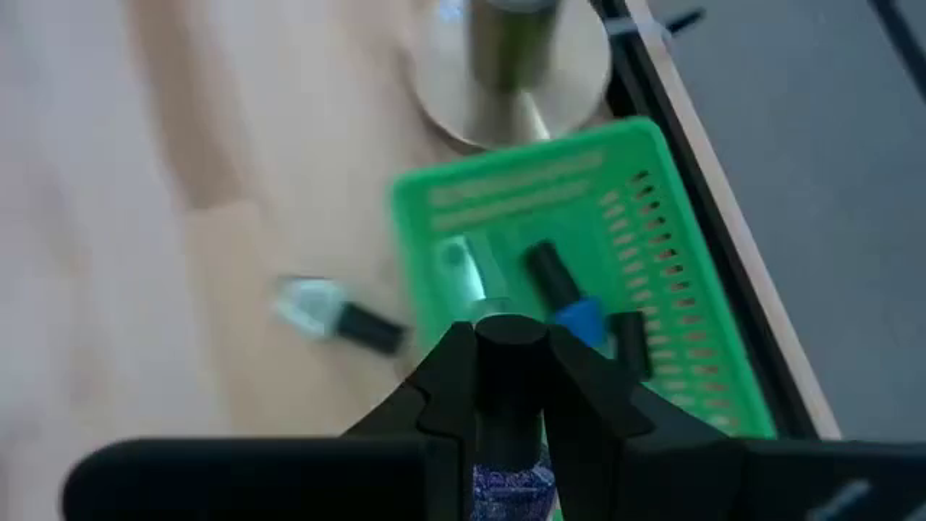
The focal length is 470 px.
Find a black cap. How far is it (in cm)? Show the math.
Pixel: (557, 288)
Endpoints: (533, 246), (568, 306)
Size in the image = sqrt((568 - 533)**2 + (306 - 246)**2) = 69 px
Real size ~ 3.3 cm
Depth = focal length * real size / size in the image = 470 * 3.3 / 69 = 22.5 cm
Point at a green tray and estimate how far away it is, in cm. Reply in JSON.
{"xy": [583, 190], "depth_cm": 22.3}
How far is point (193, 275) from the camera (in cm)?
22.2
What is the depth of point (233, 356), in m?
0.22
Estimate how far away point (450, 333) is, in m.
0.10
